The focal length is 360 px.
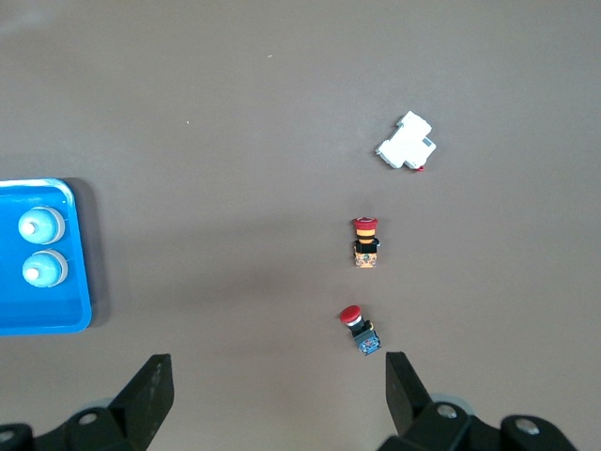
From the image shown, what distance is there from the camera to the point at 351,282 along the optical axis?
61.2 cm

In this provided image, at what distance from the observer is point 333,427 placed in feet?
2.152

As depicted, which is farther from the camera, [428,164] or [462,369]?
[462,369]

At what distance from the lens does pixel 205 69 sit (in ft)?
1.871

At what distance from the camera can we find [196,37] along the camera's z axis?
1.847 ft

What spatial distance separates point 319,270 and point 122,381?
0.419 metres

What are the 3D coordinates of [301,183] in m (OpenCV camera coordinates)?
(-0.001, -0.070, 0.591)

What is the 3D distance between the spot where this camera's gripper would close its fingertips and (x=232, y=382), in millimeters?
547

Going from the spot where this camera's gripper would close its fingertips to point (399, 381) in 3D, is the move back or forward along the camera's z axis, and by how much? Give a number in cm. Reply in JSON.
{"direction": "back", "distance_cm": 3.9}

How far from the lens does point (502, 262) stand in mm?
596

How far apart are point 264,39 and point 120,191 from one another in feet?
1.114

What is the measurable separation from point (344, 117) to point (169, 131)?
0.282m

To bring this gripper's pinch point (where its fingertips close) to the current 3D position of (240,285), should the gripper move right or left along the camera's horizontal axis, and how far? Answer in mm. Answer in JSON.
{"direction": "left", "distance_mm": 95}

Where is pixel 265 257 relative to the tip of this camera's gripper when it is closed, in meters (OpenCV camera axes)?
(-0.052, -0.008, 0.449)

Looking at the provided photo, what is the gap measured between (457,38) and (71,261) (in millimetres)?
730

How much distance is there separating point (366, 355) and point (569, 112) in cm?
50.7

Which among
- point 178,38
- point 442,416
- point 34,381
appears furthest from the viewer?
point 34,381

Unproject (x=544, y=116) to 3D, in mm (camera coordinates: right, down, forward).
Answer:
(374, -171, 558)

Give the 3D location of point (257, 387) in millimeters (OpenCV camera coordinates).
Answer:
(-81, 288, 650)

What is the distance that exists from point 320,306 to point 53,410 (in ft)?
1.777

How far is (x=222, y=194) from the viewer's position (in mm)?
599

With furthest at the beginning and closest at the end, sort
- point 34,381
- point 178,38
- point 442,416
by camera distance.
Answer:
point 34,381, point 178,38, point 442,416

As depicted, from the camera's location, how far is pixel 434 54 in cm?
55.2

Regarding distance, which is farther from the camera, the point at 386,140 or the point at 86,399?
the point at 86,399

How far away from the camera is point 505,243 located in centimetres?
59.1

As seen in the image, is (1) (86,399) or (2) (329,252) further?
(1) (86,399)

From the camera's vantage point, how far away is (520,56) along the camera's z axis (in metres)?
0.546
